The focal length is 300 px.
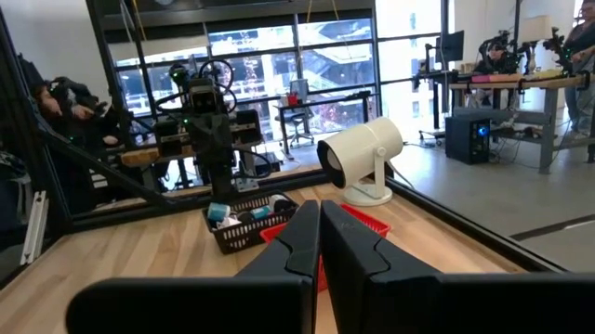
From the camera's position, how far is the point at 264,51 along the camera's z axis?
3977 mm

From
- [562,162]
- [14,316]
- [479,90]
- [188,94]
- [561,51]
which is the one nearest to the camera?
[14,316]

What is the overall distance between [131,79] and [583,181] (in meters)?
4.468

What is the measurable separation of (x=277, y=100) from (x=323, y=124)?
2.442 feet

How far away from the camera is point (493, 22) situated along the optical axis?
3534mm

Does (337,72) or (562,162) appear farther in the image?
(337,72)

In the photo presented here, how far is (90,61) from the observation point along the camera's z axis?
10.423ft

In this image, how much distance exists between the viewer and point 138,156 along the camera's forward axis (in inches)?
62.22

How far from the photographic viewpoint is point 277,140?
4.248 meters

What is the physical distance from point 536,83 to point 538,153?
3.123ft

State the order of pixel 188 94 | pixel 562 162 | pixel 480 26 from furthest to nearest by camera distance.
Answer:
pixel 480 26 > pixel 562 162 > pixel 188 94

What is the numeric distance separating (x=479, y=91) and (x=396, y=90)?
49.19 inches

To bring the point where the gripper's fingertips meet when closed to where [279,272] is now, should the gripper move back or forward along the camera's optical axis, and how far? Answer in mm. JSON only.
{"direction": "back", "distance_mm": 50}

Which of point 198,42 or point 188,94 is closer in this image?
point 188,94

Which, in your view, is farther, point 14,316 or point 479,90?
point 479,90

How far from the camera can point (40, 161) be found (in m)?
0.620

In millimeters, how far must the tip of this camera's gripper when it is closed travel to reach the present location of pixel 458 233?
447

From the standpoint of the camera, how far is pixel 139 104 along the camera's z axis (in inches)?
138.12

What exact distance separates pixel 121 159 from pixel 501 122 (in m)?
3.396

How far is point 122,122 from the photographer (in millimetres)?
1870

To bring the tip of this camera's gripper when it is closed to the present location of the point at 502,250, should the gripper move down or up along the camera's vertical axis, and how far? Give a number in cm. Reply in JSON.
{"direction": "down", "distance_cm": 9.7}

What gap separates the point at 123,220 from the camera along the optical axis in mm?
688

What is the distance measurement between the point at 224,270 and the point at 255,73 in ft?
12.587

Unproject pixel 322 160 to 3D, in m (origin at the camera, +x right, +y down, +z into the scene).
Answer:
(0.057, -0.007, 0.655)

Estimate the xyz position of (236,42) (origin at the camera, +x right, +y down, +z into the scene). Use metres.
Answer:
(-0.761, -1.577, 3.889)

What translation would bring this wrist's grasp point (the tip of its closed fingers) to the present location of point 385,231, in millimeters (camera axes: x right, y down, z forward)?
(109, 71, 292)

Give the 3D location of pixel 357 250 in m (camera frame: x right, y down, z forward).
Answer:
(0.014, 0.019, 0.068)
